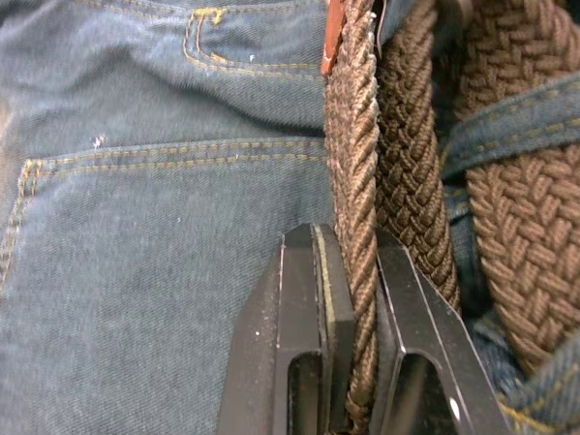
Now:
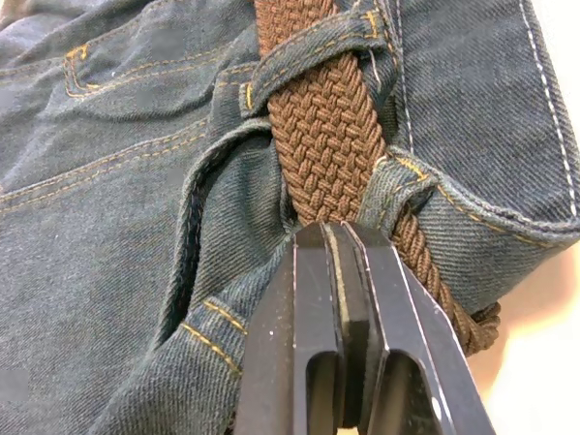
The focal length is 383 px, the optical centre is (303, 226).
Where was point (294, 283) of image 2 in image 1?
moved
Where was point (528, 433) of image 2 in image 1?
out of view
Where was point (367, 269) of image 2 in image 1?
moved
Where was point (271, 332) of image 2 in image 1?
on the gripper
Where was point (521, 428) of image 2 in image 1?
out of view
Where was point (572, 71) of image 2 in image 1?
out of view
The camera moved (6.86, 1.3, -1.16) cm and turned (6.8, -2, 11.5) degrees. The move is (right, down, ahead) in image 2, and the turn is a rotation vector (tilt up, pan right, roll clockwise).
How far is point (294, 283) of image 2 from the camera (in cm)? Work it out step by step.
Match in image 1: it moved, so can't triangulate
Depth by eye ≈ 6.6 cm
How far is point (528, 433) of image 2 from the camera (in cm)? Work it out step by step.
Match in image 1: out of view, so can't triangulate
Depth by eye ≈ 8.4 cm
